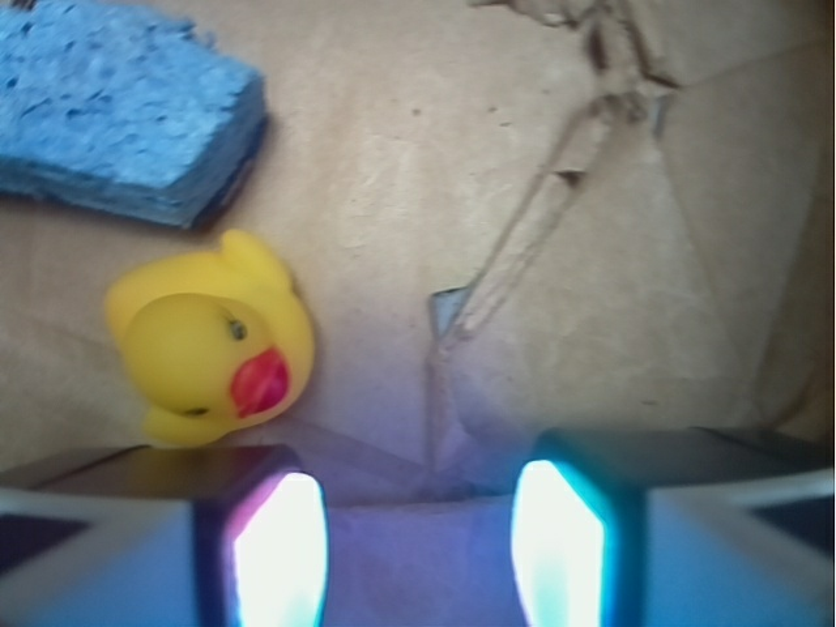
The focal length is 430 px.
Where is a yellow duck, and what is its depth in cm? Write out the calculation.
Pixel: (210, 327)
Edges: (128, 370), (301, 305)
Size in the image = sqrt((301 - 128)^2 + (370 - 305)^2) = 185 px
Real size ≈ 2.8 cm
Depth = focal length * real size / size in the image = 430 * 2.8 / 185 = 6.5 cm
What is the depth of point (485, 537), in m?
0.076
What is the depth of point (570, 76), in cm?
7.4
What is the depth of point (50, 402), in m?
0.077
